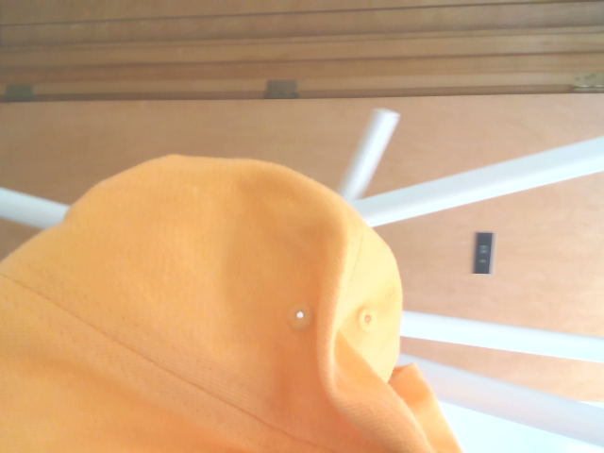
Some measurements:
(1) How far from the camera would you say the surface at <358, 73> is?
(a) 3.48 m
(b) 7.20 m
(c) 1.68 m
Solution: c
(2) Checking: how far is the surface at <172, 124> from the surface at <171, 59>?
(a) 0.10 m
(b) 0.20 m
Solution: b
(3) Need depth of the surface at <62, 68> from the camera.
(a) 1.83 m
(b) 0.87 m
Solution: a
